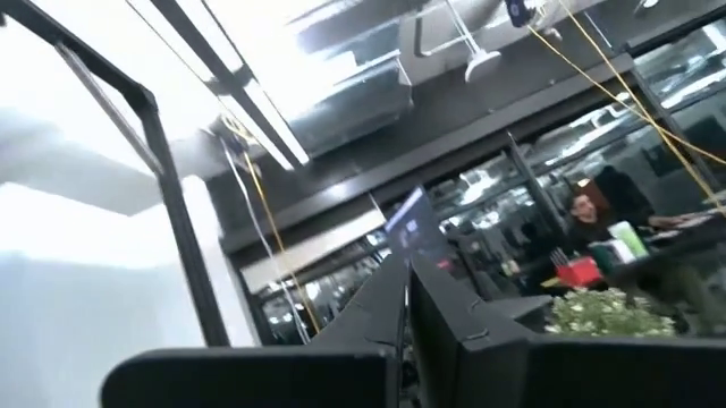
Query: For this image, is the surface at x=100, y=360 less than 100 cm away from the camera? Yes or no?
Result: No
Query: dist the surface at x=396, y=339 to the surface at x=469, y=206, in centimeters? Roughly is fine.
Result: Estimated: 387 cm.
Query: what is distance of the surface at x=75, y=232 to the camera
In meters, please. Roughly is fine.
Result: 2.96 m from the camera.
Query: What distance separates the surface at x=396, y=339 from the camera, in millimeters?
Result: I'd estimate 60 mm.
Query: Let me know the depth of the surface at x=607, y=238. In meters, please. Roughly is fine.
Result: Estimated at 2.17 m.
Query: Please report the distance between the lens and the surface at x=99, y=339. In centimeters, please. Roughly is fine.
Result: 275 cm.
